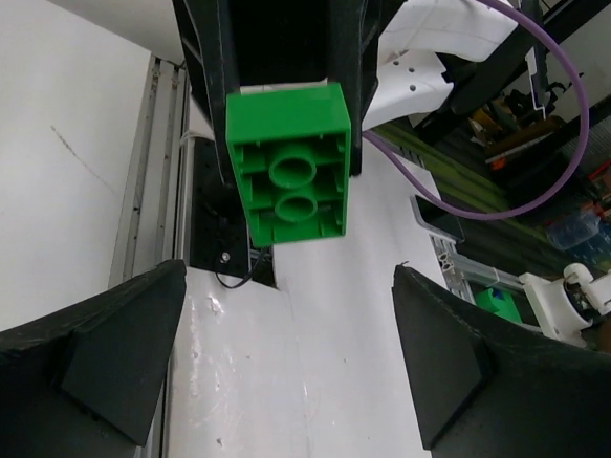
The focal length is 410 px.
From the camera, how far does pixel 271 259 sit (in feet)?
1.759

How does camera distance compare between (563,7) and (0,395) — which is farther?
(563,7)

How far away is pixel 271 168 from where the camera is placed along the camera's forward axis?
109 mm

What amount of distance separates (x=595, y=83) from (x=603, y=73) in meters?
0.089

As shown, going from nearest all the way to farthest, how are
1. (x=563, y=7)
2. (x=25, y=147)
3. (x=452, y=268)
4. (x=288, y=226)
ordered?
(x=288, y=226)
(x=25, y=147)
(x=452, y=268)
(x=563, y=7)

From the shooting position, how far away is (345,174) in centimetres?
11.5

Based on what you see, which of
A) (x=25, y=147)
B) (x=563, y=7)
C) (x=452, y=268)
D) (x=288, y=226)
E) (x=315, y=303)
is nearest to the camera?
(x=288, y=226)

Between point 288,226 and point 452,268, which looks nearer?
point 288,226

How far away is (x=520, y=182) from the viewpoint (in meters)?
4.068

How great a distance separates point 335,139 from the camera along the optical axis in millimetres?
109

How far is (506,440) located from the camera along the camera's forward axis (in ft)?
0.219

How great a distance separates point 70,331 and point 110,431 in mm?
29

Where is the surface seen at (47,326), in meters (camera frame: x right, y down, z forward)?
(-0.055, 0.021, 0.086)

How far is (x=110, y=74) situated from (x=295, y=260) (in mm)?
341

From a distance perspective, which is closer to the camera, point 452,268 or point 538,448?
point 538,448

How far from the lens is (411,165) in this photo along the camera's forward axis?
950 mm

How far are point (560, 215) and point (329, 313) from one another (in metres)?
4.334

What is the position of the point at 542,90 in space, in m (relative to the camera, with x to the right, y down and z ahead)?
(0.345, -0.201, 0.595)

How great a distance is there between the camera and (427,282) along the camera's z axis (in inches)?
4.87

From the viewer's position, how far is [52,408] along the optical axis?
73 millimetres

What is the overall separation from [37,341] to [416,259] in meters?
0.719

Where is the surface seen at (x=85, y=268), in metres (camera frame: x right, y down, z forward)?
(-0.204, 0.037, 0.379)

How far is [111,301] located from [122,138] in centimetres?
43.7
